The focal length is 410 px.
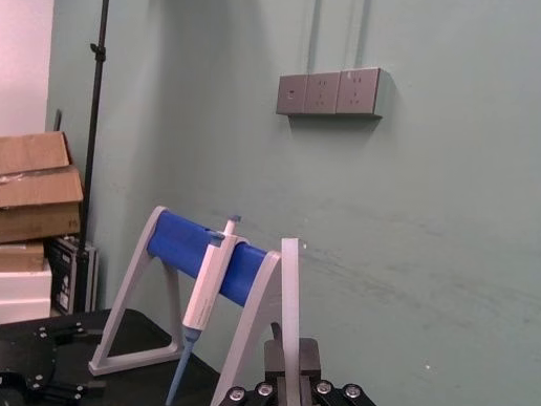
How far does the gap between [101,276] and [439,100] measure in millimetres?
1485

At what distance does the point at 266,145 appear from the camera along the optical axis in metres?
1.01

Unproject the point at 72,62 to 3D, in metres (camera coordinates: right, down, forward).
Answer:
(-0.994, -0.707, 2.054)

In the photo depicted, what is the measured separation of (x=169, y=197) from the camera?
4.359ft

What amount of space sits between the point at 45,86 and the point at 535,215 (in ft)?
8.13

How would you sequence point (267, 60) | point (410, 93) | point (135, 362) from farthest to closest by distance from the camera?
point (267, 60), point (410, 93), point (135, 362)

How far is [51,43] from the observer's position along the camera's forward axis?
7.506 feet

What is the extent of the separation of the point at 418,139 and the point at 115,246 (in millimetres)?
1262

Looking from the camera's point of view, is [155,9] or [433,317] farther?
[155,9]

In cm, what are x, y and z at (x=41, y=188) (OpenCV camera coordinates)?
(-93.9, -6.0, 167.0)

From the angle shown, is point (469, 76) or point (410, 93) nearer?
point (469, 76)

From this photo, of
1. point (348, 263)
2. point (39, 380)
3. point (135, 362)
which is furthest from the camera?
point (348, 263)

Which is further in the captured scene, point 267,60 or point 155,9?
point 155,9

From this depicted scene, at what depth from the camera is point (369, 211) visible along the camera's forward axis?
2.636ft

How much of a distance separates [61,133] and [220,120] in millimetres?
958

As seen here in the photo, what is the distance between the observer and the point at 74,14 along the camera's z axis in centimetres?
204.9

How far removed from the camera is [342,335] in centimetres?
84.0

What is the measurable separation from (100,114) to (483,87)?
5.007 ft

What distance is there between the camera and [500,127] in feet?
2.11

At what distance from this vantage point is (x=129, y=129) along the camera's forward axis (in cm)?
154.3

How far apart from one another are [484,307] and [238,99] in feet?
2.47

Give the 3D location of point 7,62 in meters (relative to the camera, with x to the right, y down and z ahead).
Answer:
(-1.409, -0.754, 2.180)

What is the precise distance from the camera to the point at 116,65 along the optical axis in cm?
162.9
